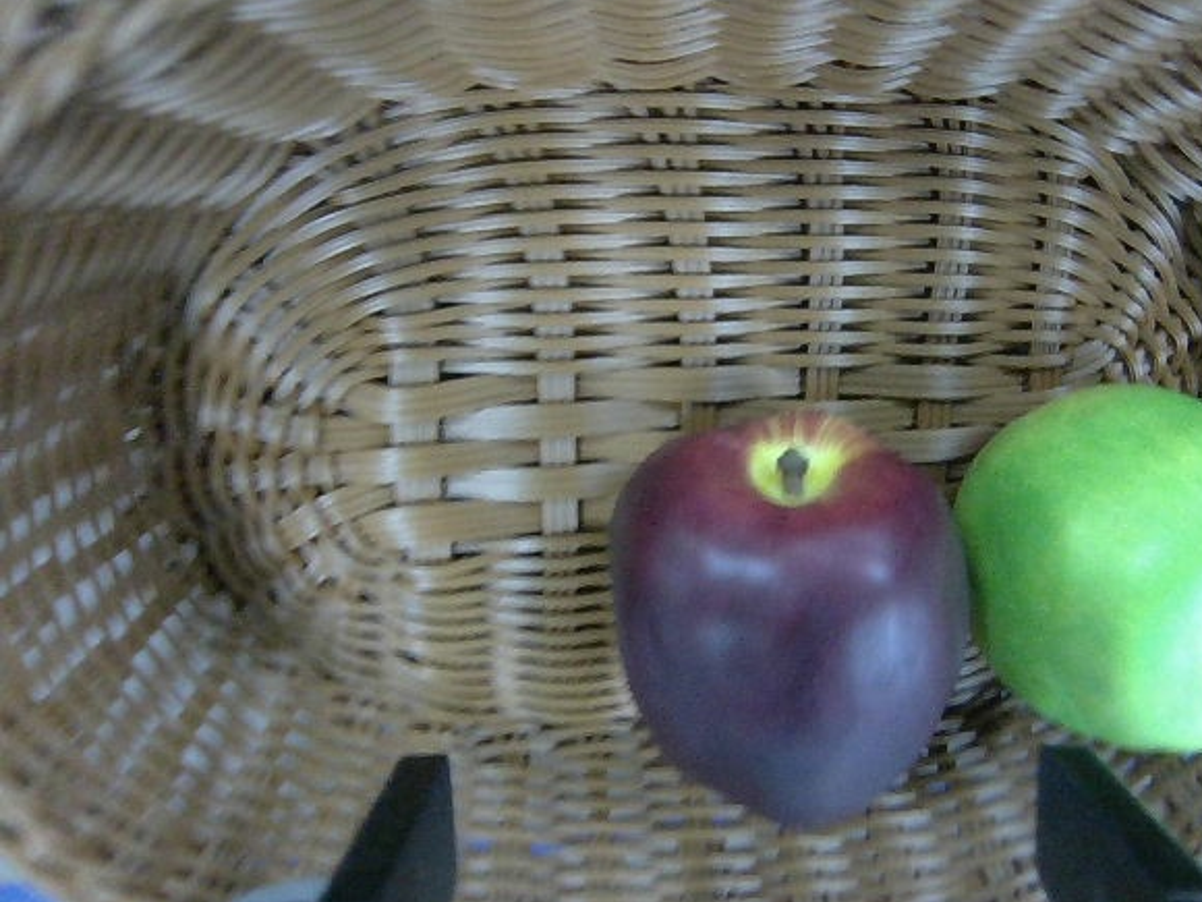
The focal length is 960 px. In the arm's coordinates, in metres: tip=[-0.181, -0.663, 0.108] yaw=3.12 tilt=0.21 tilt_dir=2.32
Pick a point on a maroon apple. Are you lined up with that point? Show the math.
Maroon apple: pixel (786, 623)
Where the gripper would land: (707, 687)
Gap right in the image ~ 0.015 m
Gap up in the image ~ 0.014 m
Image right, in the arm's axes = (cos(yaw), sin(yaw)) = (cos(3.12), sin(3.12)) = (-1.000, 0.022)
Image up, in the arm's axes = (-sin(yaw), cos(yaw)) = (-0.022, -1.000)
Move = gap right * image right + gap up * image up = 0.015 * (-1.000, 0.022) + 0.014 * (-0.022, -1.000) = (-0.015, -0.014) m
Goal = tip + move = (-0.181, -0.663) + (-0.015, -0.014) = (-0.196, -0.677) m
Length of the move = sqrt((-0.015)**2 + (-0.014)**2) = 0.021 m
Lined up (within 0.02 m)? 0.021 >= 0.02, so no
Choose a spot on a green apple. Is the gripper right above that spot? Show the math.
Green apple: pixel (1153, 558)
Where the gripper would land: (707, 687)
Gap right in the image ~ 0.093 m
Gap up in the image ~ 0.019 m
Image right, in the arm's axes = (cos(yaw), sin(yaw)) = (cos(3.12), sin(3.12)) = (-1.000, 0.022)
Image up, in the arm's axes = (-sin(yaw), cos(yaw)) = (-0.022, -1.000)
Move = gap right * image right + gap up * image up = 0.093 * (-1.000, 0.022) + 0.019 * (-0.022, -1.000) = (-0.093, -0.017) m
Goal = tip + move = (-0.181, -0.663) + (-0.093, -0.017) = (-0.274, -0.680) m
Length of the move = sqrt((-0.093)**2 + (-0.017)**2) = 0.095 m
Lined up (within 0.02 m)? 0.095 >= 0.02, so no
